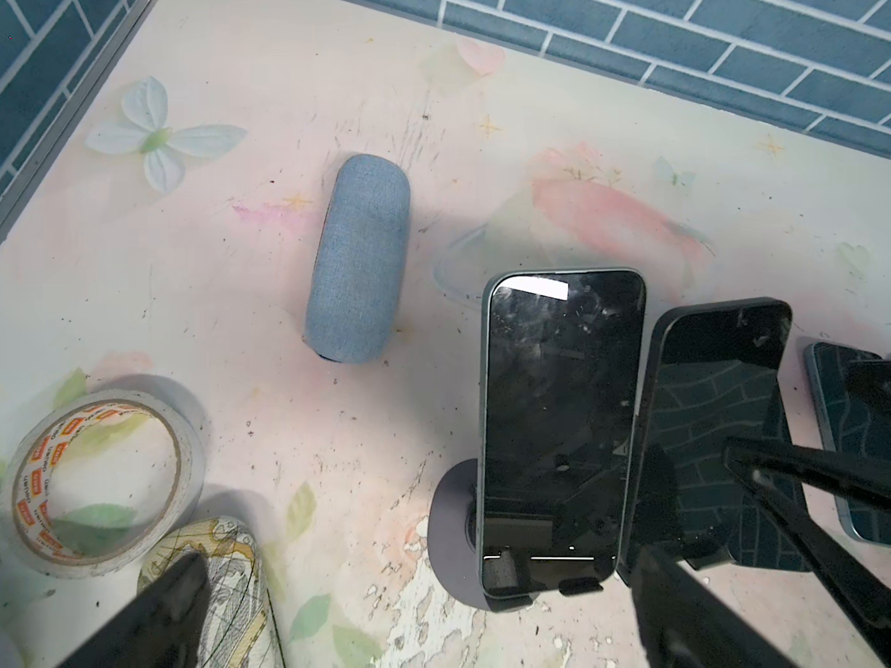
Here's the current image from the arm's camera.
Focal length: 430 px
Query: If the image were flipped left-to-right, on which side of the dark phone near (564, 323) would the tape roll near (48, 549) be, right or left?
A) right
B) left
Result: A)
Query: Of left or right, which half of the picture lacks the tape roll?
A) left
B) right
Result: B)
